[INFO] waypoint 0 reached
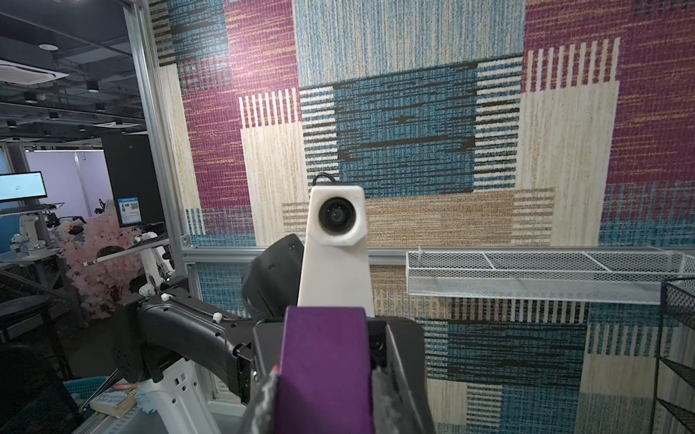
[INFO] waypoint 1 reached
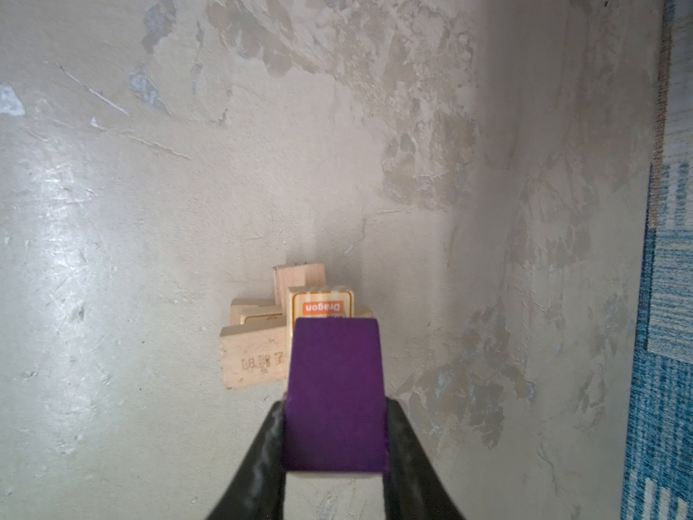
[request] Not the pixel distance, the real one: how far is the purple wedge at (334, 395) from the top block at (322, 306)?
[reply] 4.5 centimetres
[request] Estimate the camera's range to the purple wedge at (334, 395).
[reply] 8.7 centimetres
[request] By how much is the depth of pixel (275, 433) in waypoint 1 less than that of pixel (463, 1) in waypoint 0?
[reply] 44.0 centimetres
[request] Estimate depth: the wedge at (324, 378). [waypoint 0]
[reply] 9.1 centimetres
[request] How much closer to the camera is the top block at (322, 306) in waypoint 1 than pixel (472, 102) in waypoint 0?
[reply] 42.0 centimetres
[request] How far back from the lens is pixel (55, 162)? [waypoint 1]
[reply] 16.0 centimetres
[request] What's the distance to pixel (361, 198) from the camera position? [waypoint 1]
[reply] 22.0 centimetres
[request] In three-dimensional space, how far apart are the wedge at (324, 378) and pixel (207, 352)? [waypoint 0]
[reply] 28.0 centimetres
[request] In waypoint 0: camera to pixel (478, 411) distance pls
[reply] 67.1 centimetres
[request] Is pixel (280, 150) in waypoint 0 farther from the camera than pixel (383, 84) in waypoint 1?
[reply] yes
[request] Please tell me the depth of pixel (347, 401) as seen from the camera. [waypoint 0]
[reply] 8.8 centimetres
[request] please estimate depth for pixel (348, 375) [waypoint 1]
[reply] 9.1 centimetres
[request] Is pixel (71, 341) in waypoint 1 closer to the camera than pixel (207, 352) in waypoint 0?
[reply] yes
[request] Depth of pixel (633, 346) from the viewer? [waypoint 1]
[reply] 33.3 centimetres
